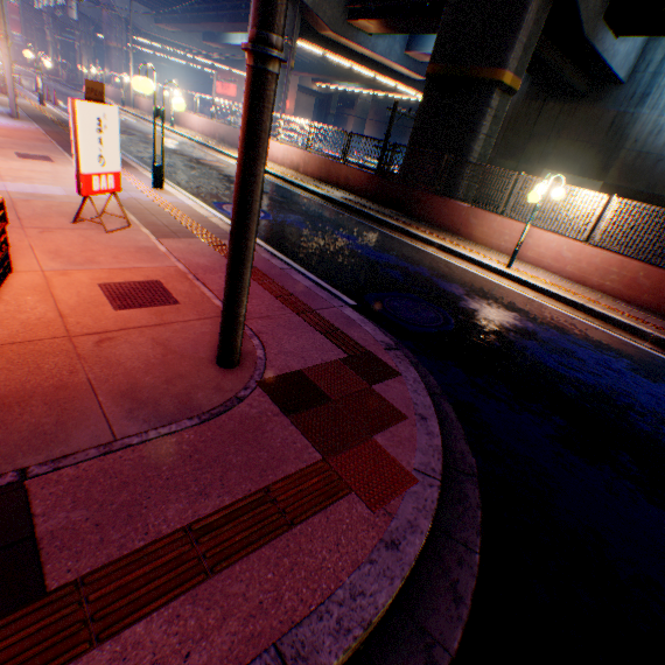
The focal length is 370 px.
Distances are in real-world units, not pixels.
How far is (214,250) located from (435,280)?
15.5 feet

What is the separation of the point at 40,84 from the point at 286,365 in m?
23.4

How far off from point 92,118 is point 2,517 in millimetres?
5194

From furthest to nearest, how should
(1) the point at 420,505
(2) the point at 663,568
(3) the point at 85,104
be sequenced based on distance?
(3) the point at 85,104
(2) the point at 663,568
(1) the point at 420,505

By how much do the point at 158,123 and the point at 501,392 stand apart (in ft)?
97.1

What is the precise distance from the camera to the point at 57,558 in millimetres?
1771

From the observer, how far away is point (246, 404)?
9.91 feet

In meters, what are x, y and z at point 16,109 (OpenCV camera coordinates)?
(-10.78, -7.63, 12.79)

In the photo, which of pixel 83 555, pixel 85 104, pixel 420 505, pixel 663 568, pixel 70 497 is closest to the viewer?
pixel 83 555

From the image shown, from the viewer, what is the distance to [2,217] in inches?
145

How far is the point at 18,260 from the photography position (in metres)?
4.24

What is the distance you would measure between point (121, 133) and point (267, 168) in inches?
292

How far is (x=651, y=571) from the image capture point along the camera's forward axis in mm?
2763

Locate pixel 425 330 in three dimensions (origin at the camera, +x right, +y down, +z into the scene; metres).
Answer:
(1.41, -0.03, 5.69)

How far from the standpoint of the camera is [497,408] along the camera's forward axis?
13.9ft

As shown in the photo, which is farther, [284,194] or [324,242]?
[284,194]

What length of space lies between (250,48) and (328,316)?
9.85 feet

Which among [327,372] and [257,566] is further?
[327,372]

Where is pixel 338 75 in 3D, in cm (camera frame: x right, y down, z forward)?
(74, -3041, 4445)

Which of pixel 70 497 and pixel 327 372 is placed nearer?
pixel 70 497

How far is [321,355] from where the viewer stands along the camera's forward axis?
395cm

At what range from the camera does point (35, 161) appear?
8.44 metres

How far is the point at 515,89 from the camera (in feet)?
43.1
